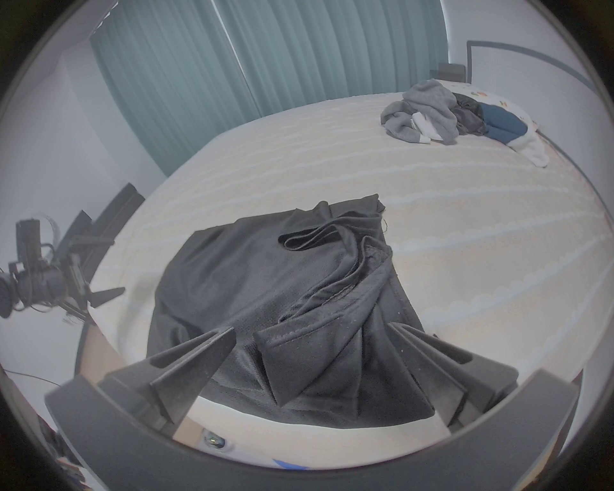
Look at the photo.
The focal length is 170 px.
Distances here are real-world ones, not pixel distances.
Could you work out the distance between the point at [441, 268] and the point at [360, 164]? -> 0.220 metres.
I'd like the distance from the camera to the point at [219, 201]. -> 0.329 metres.
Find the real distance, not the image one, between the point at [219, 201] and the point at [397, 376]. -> 0.395 metres.
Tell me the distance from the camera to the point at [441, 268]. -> 0.137 metres.
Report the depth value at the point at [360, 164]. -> 0.272 metres.
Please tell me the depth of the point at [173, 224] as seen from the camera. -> 0.341 metres.
